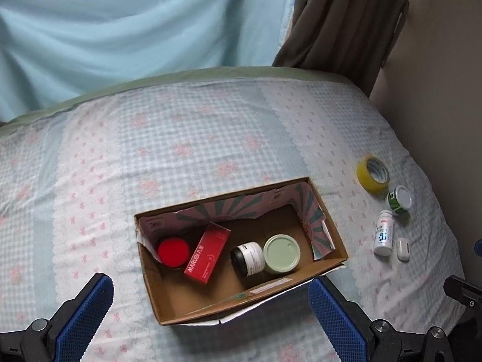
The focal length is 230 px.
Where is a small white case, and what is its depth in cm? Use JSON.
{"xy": [403, 249], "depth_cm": 42.5}
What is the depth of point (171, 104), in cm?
58.2
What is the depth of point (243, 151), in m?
0.53
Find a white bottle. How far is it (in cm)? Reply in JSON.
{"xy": [384, 234], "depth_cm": 41.9}
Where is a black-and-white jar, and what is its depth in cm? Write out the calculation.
Location: (248, 259)
Endpoints: (243, 244), (253, 274)
Size in the image = sqrt((253 - 243)^2 + (274 - 244)^2) = 32 px
Real size: about 5.4 cm
Depth = focal length * real size / size in the image = 230 * 5.4 / 32 = 38.8 cm
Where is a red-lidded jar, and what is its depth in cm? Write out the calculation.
Location: (172, 252)
Endpoints: (158, 256), (190, 249)
Size in the image = sqrt((190 - 158)^2 + (256 - 249)^2) = 33 px
Real size: about 5.5 cm
Depth = focal length * real size / size in the image = 230 * 5.5 / 33 = 38.3 cm
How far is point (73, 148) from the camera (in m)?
0.51
